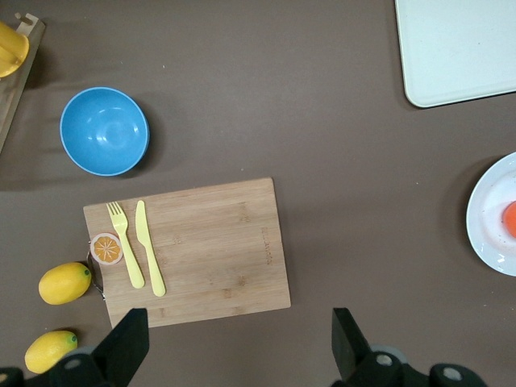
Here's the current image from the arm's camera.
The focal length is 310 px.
How far the fingers are from the pale yellow plastic knife at column 142, row 227? I need it in centimetres. 42.0 cm
Does the wooden cutting board at column 215, row 234 lie closer than 79 cm to the tips of the claw? yes
